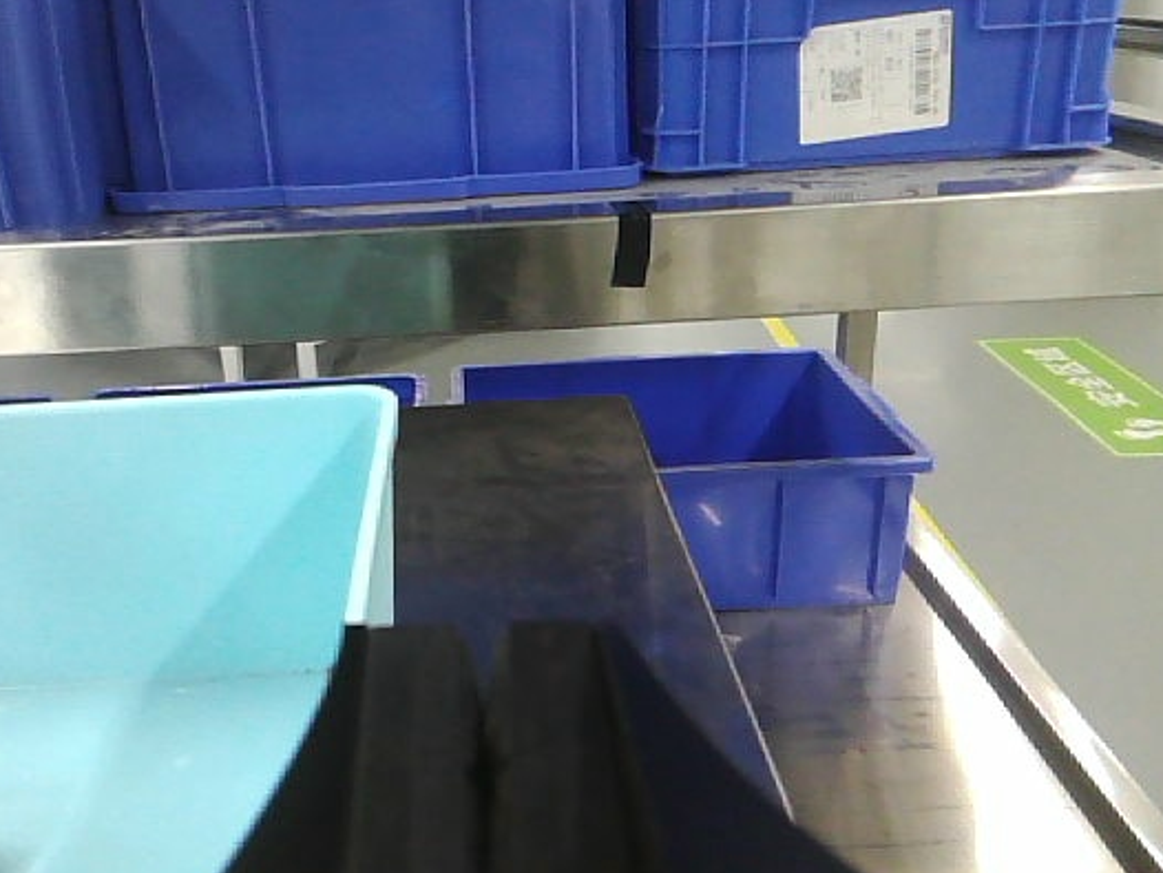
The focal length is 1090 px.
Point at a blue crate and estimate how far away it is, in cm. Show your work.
Location: (750, 71)
Edge pixels: (631, 38), (1113, 38)
Span in pixels = 1113 − 631 = 482 px
Physical span ≈ 31.3 cm
Depth = focal length × physical span ÷ span in pixels = 1090 × 31.3 ÷ 482 = 70.8 cm
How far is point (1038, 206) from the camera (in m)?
0.562
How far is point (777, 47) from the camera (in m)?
0.726
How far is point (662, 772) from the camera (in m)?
0.088
